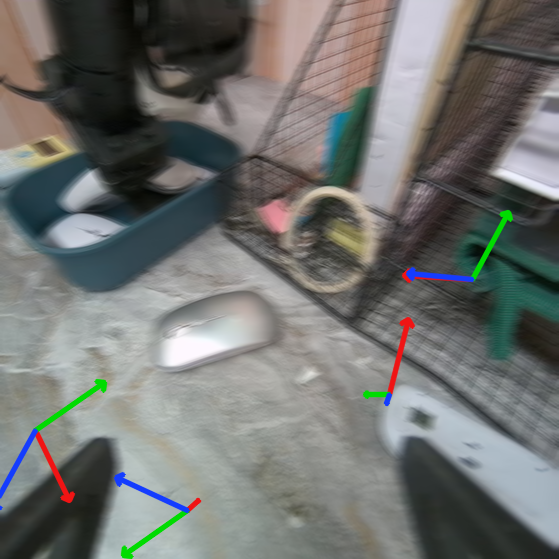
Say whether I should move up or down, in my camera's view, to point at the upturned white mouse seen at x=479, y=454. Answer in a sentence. In image space, the end effector points at the upturned white mouse seen at x=479, y=454 after moving down.
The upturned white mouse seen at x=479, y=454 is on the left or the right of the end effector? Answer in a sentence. Measured against the claw, the upturned white mouse seen at x=479, y=454 lies right.
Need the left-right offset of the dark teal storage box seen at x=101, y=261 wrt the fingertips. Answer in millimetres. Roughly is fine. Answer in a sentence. The horizontal offset in the image from the tool tip to the dark teal storage box seen at x=101, y=261 is 151 millimeters to the left.
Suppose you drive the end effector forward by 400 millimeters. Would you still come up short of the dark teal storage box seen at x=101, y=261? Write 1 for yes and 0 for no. 0
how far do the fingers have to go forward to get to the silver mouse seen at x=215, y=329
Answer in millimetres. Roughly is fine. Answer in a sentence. The gripper's remaining advance to be level with the silver mouse seen at x=215, y=329 is 155 millimeters.
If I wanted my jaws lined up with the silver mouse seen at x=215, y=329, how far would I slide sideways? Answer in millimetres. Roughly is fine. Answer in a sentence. Lining my fingers up with the silver mouse seen at x=215, y=329 takes a sideways move of 41 millimeters to the left.
